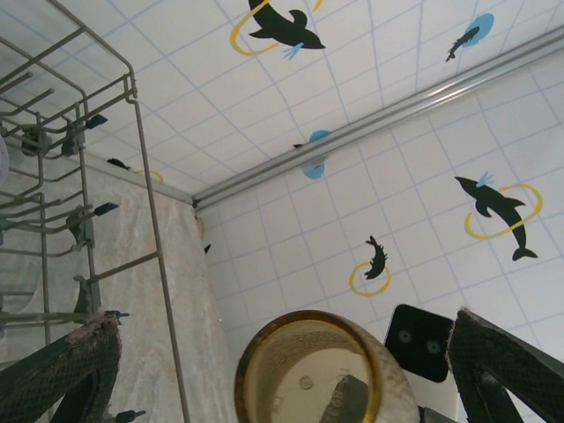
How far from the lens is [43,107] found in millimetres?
417

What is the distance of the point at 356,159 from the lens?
722 mm

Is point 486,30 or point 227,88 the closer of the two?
point 227,88

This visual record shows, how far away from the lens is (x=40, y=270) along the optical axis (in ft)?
1.214

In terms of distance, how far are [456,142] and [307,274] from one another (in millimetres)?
391

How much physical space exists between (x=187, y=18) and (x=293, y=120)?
0.956 ft

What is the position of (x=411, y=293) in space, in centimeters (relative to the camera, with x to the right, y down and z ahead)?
(24.4, 15.1, 64.5)

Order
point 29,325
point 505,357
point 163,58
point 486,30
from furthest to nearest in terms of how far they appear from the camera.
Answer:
point 486,30
point 163,58
point 29,325
point 505,357

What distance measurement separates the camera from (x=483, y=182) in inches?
25.04

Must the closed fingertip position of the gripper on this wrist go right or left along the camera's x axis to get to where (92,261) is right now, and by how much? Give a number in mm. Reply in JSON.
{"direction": "left", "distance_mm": 187}

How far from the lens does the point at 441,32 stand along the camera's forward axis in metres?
0.530

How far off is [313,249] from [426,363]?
0.502 metres

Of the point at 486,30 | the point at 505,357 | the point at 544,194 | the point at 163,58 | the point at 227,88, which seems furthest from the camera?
the point at 544,194

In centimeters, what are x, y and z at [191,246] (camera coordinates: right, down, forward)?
(-17.5, 6.5, 67.8)

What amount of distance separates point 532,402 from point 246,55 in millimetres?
468

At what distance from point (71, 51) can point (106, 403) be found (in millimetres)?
402

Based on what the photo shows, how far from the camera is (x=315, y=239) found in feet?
2.368

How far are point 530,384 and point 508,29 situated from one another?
69.7cm

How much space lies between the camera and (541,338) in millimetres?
568

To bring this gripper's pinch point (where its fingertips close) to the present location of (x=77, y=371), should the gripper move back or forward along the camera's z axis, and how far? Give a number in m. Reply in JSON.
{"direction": "back", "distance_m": 0.020}

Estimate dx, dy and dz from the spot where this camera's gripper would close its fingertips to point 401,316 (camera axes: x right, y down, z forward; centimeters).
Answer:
(8.1, 3.8, 13.9)

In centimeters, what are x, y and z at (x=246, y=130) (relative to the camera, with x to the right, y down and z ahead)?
(-6.2, -14.8, 62.1)

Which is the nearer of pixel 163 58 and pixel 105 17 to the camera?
pixel 105 17

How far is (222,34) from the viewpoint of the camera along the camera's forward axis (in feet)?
1.352

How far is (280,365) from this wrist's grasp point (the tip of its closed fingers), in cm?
4.4

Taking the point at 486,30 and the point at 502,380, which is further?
the point at 486,30

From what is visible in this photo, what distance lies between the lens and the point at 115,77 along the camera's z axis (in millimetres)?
420
